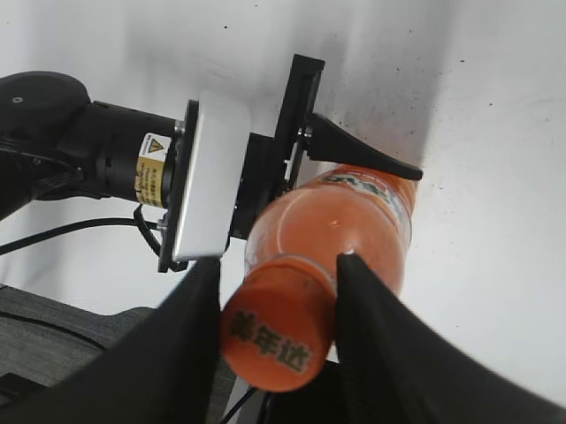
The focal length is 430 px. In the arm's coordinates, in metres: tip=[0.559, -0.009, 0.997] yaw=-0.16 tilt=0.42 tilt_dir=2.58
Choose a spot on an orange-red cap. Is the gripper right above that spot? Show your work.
Orange-red cap: at (277, 332)
Where the gripper would land: (280, 287)
Error right in the image: about 0.005 m
Error up in the image: about -0.004 m
Image right, in the arm's axes = (cos(yaw), sin(yaw)) = (cos(-0.16), sin(-0.16)) = (0.987, -0.159)
Image up, in the arm's axes = (-sin(yaw), cos(yaw)) = (0.159, 0.987)
Move = error right * image right + error up * image up = 0.005 * (0.987, -0.159) + (-0.004) * (0.159, 0.987) = (0.004, -0.005) m
Goal = tip + move = (0.559, -0.009) + (0.004, -0.005) = (0.563, -0.014) m
Distance to move = sqrt(0.004^2 + (-0.005)^2) = 0.006 m
Lined up (within 0.02 m)? 0.006 < 0.02, so yes
